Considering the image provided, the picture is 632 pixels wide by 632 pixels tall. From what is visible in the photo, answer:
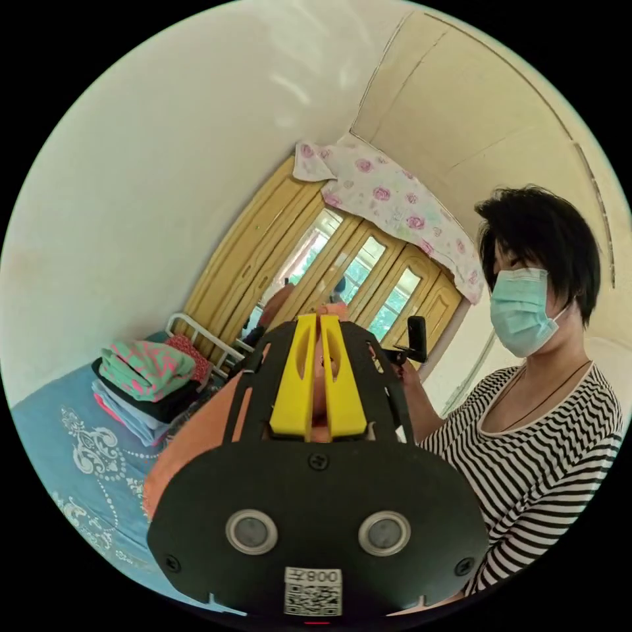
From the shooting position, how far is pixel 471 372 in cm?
218.9

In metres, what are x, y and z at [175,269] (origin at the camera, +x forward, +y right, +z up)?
(1.137, -1.098, 0.398)

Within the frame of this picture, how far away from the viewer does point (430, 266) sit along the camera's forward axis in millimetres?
1828

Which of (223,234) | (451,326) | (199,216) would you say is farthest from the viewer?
(451,326)

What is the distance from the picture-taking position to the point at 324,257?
1.657 m

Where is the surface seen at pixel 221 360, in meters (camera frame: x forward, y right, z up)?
(1.655, -0.953, -0.383)

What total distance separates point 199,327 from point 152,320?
45.3 cm

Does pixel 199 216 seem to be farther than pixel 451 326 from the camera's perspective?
No

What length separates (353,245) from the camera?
1.656m

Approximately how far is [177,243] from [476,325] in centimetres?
348.5

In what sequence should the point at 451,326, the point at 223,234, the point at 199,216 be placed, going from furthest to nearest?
the point at 451,326, the point at 223,234, the point at 199,216

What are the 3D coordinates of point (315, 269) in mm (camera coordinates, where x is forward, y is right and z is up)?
(1676, -24, 481)

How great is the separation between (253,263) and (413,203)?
167.7cm

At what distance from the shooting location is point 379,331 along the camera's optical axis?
6.302 ft

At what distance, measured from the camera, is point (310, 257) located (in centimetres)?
165.1

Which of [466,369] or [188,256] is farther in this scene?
[466,369]

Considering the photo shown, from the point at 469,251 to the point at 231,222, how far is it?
2601mm

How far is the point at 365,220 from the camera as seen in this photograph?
1.605 meters

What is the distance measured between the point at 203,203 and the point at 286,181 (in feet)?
2.886

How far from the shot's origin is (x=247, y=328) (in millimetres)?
1764

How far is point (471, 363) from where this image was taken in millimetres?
2164

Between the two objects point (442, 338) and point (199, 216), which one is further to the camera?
point (442, 338)

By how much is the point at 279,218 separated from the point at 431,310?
1967 millimetres
